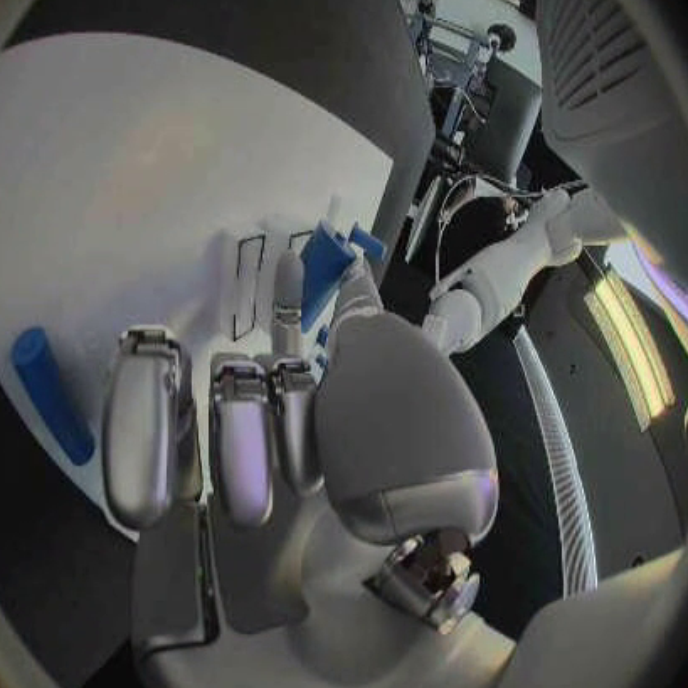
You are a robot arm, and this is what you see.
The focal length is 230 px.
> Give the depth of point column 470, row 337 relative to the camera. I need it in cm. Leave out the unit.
34.5
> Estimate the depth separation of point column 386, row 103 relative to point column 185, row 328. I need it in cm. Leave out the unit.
7.4
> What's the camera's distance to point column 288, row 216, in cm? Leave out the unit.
13.7
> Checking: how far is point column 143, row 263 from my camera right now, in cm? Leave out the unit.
6.5
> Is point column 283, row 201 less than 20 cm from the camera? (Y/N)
Y.
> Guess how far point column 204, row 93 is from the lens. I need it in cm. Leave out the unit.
5.3
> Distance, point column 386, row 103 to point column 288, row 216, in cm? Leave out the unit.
15.4
